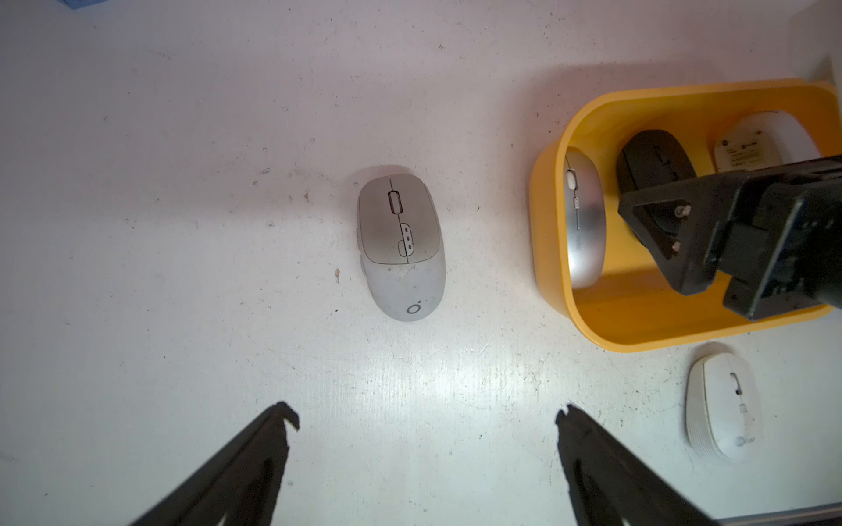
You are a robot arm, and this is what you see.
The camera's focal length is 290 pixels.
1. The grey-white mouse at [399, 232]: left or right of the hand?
Easy: left.
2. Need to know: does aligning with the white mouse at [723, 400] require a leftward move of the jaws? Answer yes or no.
No
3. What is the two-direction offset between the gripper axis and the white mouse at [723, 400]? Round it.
You'd move 0.28 metres right and 0.14 metres down.
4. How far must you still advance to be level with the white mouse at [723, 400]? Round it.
Around 0.12 metres forward.
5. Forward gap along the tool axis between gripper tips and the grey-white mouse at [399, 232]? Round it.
0.13 metres along the approach axis.
